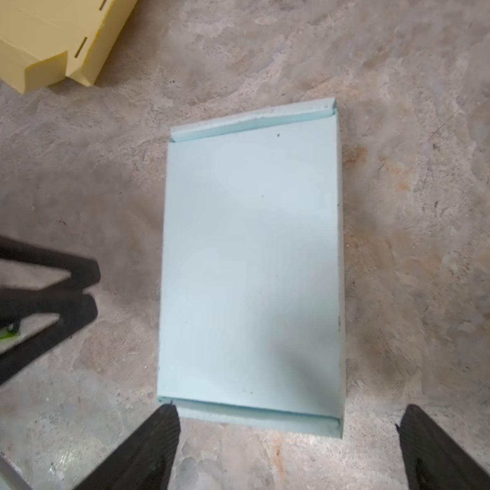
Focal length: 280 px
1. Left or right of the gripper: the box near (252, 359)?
Going by the photo, left.
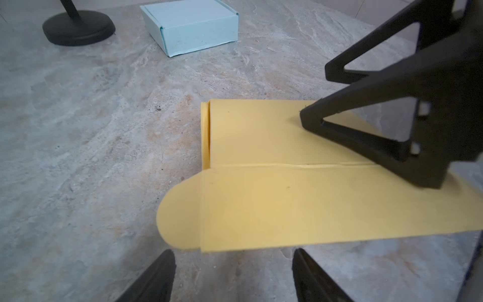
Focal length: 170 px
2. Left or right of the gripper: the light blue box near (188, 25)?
Going by the photo, left.
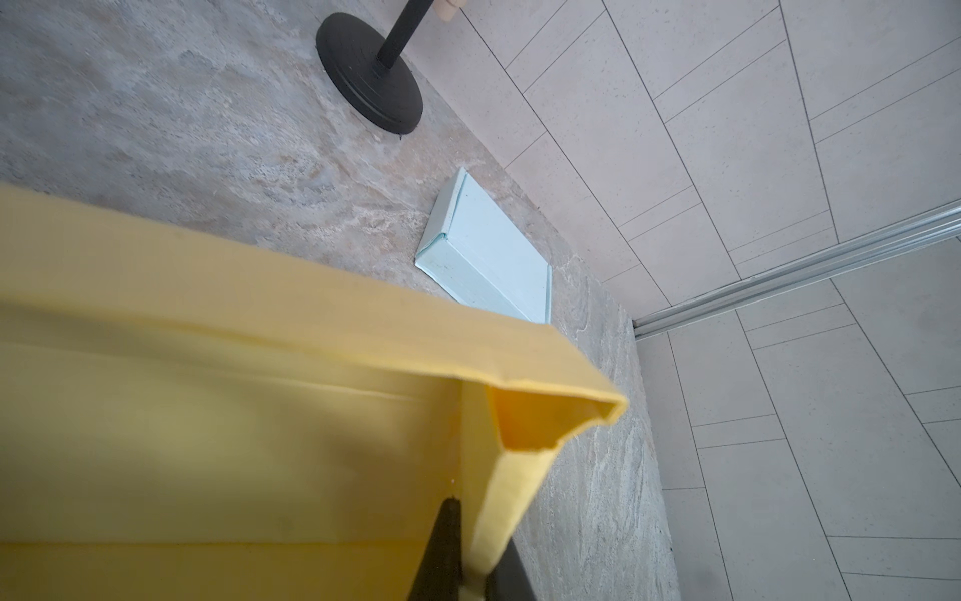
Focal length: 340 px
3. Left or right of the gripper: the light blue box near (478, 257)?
Going by the photo, right.
